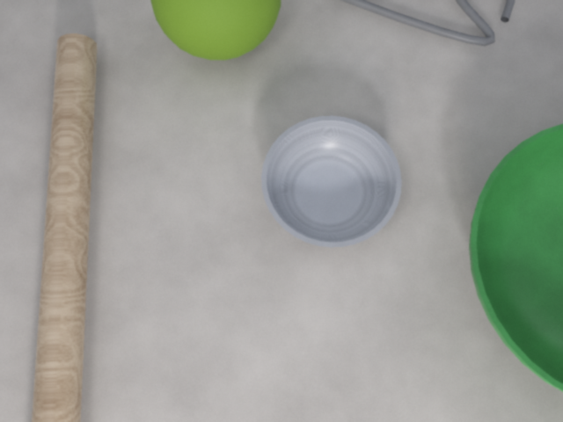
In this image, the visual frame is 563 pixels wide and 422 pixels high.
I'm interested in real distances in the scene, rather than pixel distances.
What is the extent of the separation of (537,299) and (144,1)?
322 millimetres

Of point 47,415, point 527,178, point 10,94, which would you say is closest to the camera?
point 47,415

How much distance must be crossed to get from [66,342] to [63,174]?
0.320 ft

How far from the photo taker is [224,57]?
0.382 meters

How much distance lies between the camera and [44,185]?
0.385 m

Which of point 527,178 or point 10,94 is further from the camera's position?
point 10,94

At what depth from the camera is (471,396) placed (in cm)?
34.8

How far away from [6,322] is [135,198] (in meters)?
0.104

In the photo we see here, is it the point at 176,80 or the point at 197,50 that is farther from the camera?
the point at 176,80

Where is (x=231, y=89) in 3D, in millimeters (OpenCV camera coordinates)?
(-33, -81, 406)

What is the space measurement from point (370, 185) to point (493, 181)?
0.072 meters

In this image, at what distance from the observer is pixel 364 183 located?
0.381m

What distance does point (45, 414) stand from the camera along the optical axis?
31.9 centimetres

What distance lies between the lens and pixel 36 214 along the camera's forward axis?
0.379 metres

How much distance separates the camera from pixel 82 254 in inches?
13.87

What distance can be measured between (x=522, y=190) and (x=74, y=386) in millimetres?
282

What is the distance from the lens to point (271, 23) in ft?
1.240

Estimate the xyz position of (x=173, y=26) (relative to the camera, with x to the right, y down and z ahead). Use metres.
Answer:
(-0.064, -0.109, 0.363)

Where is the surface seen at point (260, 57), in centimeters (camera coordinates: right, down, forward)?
(-1.4, -10.4, 41.3)

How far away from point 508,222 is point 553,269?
3.8cm

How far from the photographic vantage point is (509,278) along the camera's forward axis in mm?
362

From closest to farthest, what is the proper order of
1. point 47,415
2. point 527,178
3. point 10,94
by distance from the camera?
point 47,415 → point 527,178 → point 10,94
